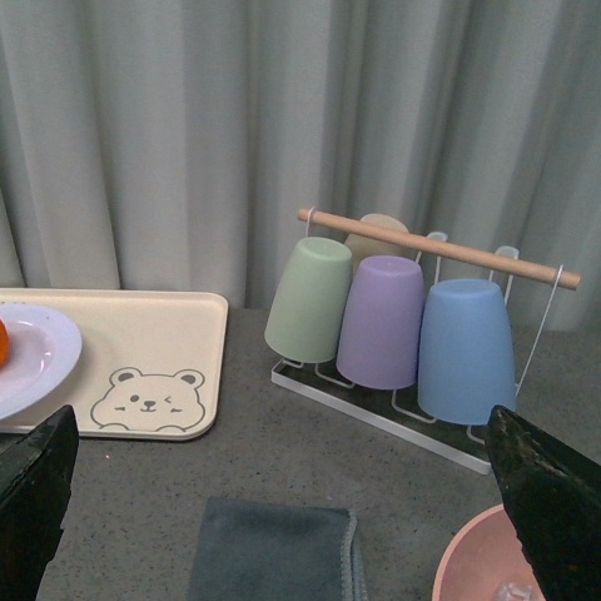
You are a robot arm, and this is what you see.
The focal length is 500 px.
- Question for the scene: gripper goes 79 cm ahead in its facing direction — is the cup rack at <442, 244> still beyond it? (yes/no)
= no
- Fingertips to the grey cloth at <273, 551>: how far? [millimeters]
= 307
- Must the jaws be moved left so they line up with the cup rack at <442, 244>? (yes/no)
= no
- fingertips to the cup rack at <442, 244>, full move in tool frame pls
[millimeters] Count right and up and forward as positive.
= (181, -106, 339)
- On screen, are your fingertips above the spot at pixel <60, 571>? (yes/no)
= yes
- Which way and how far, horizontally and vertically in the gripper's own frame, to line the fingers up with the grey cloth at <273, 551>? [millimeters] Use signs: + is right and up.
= (23, -267)
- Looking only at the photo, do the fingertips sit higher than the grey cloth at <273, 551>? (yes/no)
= yes
